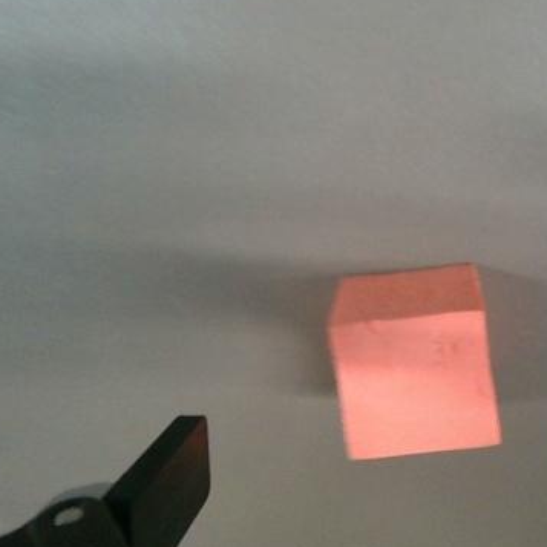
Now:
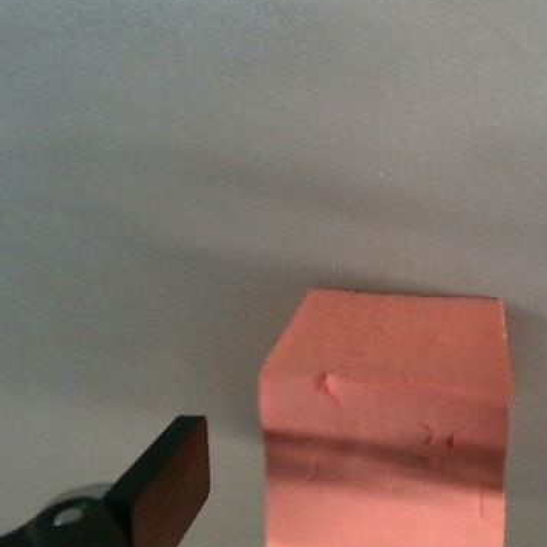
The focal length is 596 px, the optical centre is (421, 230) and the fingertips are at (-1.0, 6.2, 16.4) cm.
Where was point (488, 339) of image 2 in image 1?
[466, 287]
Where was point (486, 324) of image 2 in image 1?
[464, 278]
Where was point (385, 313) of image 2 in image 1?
[396, 283]
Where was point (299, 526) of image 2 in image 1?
[366, 419]
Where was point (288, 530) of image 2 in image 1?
[359, 423]
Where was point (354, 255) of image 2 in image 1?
[368, 248]
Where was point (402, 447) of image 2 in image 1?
[423, 357]
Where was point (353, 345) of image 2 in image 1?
[381, 303]
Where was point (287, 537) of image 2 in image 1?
[359, 427]
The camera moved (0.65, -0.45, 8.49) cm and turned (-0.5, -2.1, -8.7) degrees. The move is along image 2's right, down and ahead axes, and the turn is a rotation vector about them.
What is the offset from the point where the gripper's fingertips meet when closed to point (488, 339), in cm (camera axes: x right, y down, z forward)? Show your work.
In image 1: (466, 287)
Lens distortion: small
Without the rotation = (466, 287) rotated by (0.5, 2.1, 8.7) degrees = (479, 290)
Shift in y = 290 - 339 = -49 px
Pixels from centre = 290 - 230 = 60 px
Depth = (focal length * move down - pixels from centre * move ahead) / shift = (596 * (-0.45) - 60 * 8.49) / (-49) = (-268.2 - 509.4) / (-49) = -777.6 / (-49) = 15.9 cm
Right of the camera = (x - centre x) * depth / focal length = (488 - 421) * 15.9 / 596 = 1.8 cm
Down from the camera = (y - centre y) * depth / focal length = (339 - 230) * 15.9 / 596 = 2.9 cm
Offset = (right, down, depth) - fingertips = (1.8, 2.9, 15.9) - (-1.0, 6.2, 16.4) = (2.8, -3.3, -0.5) cm
Between the fingers? no
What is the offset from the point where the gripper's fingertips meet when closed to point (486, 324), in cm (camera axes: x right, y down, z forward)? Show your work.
In image 1: (464, 278)
Lens distortion: small
Without the rotation = (464, 278) rotated by (0.5, 2.1, 8.7) degrees = (479, 281)
Shift in y = 281 - 324 = -43 px
Pixels from centre = 281 - 230 = 51 px
Depth = (focal length * move down - pixels from centre * move ahead) / shift = (596 * (-0.45) - 51 * 8.49) / (-43) = (-268.2 - 432.99) / (-43) = -701.19 / (-43) = 16.3 cm
Right of the camera = (x - centre x) * depth / focal length = (486 - 421) * 16.3 / 596 = 1.8 cm
Down from the camera = (y - centre y) * depth / focal length = (324 - 230) * 16.3 / 596 = 2.6 cm
Offset = (right, down, depth) - fingertips = (1.8, 2.6, 16.3) - (-1.0, 6.2, 16.4) = (2.8, -3.6, -0.1) cm
Between the fingers? no
